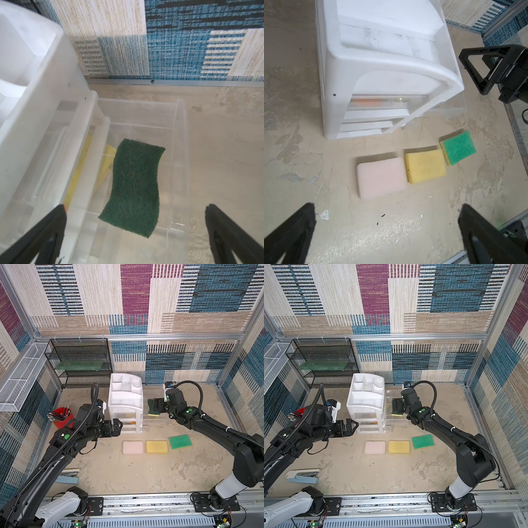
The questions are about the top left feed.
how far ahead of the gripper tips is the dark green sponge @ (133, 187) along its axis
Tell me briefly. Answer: To be level with the dark green sponge @ (133, 187), the gripper must still advance 8 cm.
